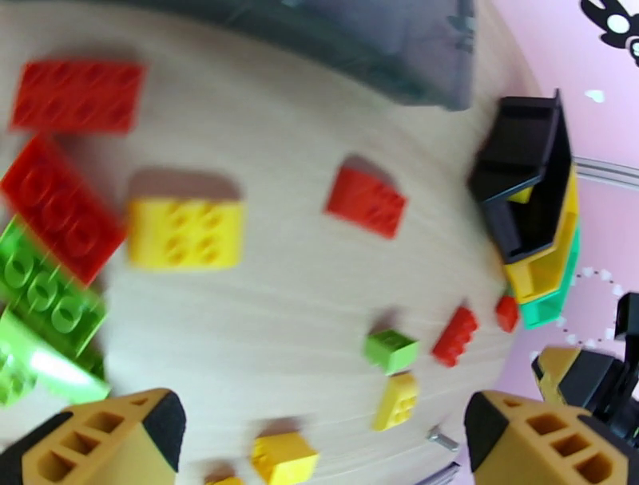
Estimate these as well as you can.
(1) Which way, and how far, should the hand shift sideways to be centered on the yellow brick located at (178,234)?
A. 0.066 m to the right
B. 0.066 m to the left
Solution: B
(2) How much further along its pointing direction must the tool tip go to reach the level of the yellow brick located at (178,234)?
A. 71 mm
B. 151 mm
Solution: A
